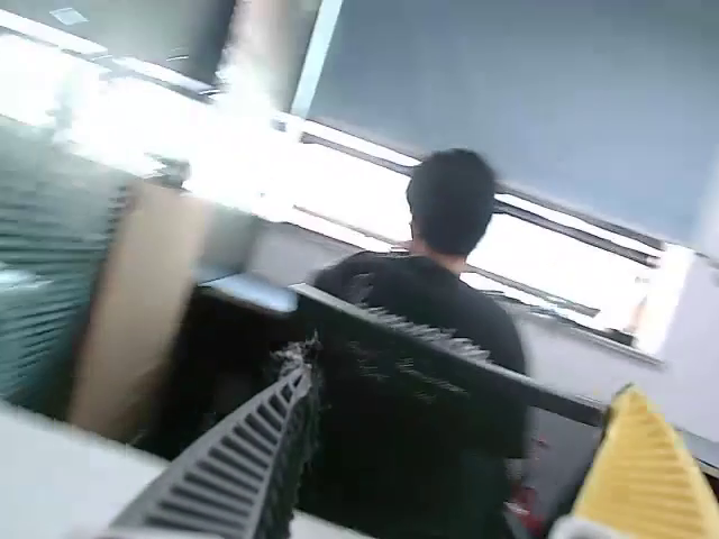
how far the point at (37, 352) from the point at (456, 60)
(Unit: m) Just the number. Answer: 1.494
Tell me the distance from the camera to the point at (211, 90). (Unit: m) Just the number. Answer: 1.131
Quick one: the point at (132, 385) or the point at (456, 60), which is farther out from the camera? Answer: point at (456, 60)
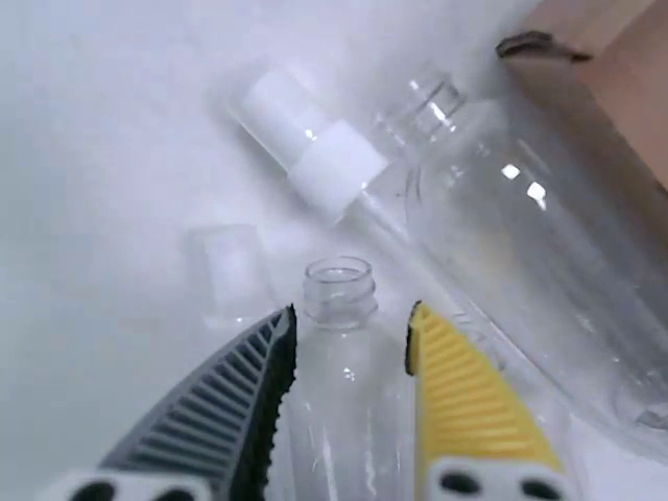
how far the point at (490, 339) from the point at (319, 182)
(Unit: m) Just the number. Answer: 0.077
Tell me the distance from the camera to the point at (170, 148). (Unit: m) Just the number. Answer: 0.140
